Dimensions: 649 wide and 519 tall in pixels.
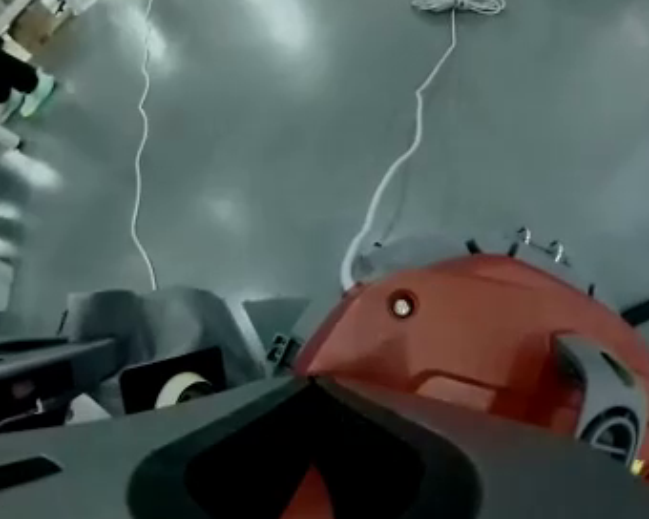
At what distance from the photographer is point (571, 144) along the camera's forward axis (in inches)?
20.63

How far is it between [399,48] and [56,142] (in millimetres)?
1298

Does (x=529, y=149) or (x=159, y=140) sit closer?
(x=529, y=149)

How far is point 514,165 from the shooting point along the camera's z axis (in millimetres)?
538

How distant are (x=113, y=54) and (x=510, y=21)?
1522mm

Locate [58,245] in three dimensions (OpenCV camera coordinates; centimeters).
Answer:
(-84.4, -3.1, 71.6)

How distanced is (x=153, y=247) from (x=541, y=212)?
86.9cm

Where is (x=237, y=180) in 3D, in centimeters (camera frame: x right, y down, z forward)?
(-20.1, -18.2, 63.5)

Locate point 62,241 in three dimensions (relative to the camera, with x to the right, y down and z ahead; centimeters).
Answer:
(-82.5, -4.3, 71.5)

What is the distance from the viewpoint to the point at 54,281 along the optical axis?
69.1cm

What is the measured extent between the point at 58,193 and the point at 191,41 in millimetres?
720

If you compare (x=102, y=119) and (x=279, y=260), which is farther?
(x=102, y=119)

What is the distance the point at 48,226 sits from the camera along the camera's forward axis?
0.743 meters

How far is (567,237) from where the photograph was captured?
19.29 inches

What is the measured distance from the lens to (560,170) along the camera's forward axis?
518 mm

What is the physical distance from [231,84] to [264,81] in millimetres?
100

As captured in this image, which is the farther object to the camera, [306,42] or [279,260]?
[306,42]

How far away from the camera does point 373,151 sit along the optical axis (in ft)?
1.947

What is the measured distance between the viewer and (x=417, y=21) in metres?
0.662

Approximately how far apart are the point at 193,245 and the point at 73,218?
1.661 feet

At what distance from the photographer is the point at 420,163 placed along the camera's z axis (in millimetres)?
571
